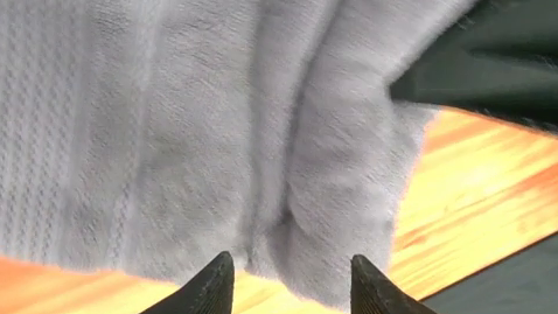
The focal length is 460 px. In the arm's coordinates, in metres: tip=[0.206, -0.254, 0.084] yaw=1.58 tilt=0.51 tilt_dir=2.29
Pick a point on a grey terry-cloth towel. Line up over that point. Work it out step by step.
Grey terry-cloth towel: pixel (151, 96)
Where the gripper would land: (246, 198)
Offset right in the picture ≈ -0.031 m
Offset up in the picture ≈ 0.045 m
Picture right, in the arm's axes = (cos(yaw), sin(yaw)) = (cos(1.58), sin(1.58)) = (-0.009, 1.000)
Picture up, in the arm's axes = (-sin(yaw), cos(yaw)) = (-1.000, -0.009)
Move = offset right · picture right + offset up · picture up = -0.031 · (-0.009, 1.000) + 0.045 · (-1.000, -0.009) = (-0.045, -0.031) m
Target = tip + move = (0.206, -0.254) + (-0.045, -0.031) = (0.161, -0.285) m
Distance to move = √((-0.045)² + (-0.031)²) = 0.055 m
Lined up before moving (within 0.02 m)? 0.055 ≥ 0.02, so no
